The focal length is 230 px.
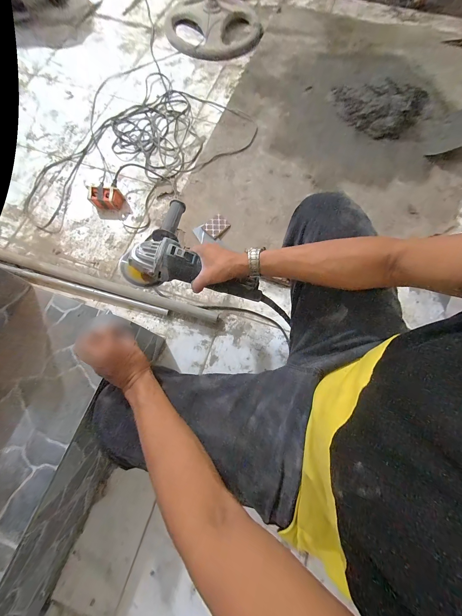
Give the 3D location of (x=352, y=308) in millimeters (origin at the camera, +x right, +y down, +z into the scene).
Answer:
(226, 0, 432)

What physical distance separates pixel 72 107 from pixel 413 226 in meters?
1.492

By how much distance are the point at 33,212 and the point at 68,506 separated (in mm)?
946

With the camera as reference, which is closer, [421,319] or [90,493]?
[90,493]

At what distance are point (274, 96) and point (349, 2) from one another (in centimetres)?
93.0

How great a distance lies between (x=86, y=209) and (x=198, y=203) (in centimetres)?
42.4

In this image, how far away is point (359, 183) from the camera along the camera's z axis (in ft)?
3.005

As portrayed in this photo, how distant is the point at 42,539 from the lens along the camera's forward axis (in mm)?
463

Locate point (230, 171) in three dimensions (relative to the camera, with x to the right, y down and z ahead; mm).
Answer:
(-2, -531, 899)

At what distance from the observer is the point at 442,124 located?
94.1 cm

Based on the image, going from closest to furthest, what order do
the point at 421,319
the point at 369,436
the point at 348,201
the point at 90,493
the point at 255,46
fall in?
the point at 369,436, the point at 348,201, the point at 90,493, the point at 421,319, the point at 255,46

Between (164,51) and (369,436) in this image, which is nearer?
(369,436)

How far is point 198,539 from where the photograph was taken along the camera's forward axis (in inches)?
9.18

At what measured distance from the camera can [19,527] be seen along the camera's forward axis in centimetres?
38.7

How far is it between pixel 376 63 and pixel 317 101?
0.392 metres

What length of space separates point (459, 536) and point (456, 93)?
1.635 metres

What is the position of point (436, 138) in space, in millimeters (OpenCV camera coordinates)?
(828, -683, 935)

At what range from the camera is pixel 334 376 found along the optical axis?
0.369m

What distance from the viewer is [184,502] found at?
0.261 meters

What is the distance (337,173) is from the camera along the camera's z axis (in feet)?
3.023

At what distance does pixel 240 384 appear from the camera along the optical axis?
0.455 m

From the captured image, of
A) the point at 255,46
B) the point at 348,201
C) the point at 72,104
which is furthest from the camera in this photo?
the point at 255,46

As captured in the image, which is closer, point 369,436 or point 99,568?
point 369,436
